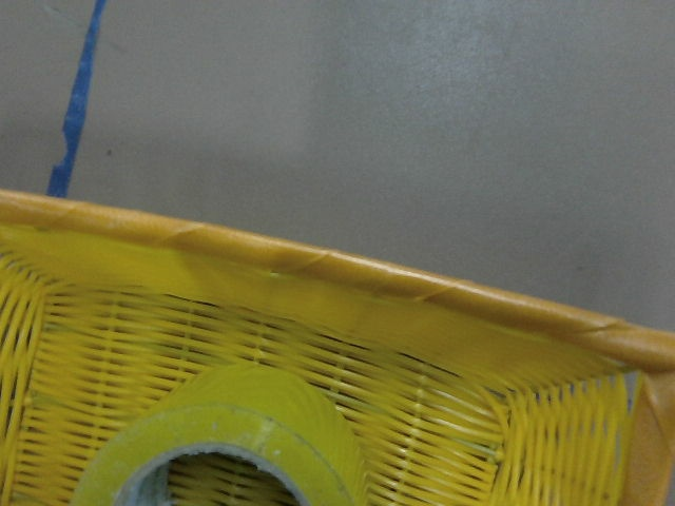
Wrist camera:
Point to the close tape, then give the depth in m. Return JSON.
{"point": [263, 410], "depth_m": 0.176}
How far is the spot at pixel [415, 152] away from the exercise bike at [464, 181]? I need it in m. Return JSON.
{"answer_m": null}
